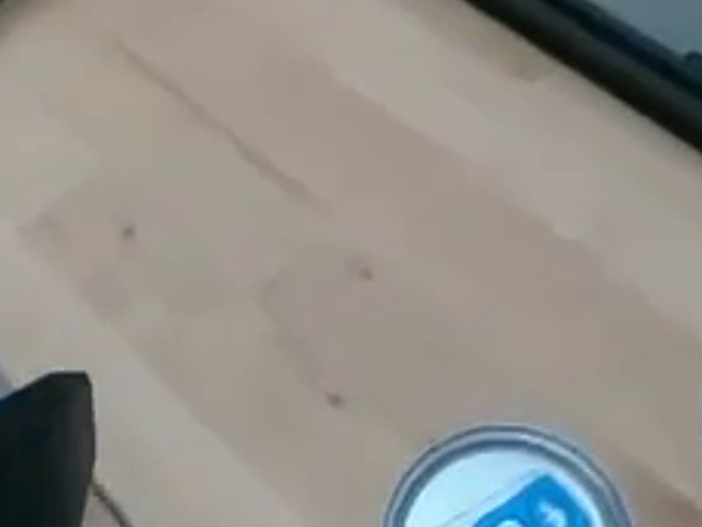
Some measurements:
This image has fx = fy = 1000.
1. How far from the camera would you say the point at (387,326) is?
36.5 centimeters
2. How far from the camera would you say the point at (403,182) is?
39.0 centimeters
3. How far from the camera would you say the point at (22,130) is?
42.3 centimeters
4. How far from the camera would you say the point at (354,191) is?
39.1 centimeters
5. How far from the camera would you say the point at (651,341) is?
35.2 centimeters
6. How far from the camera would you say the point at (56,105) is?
42.7 centimeters
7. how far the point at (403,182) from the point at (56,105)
15.8 centimeters
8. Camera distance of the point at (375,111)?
40.6 centimeters
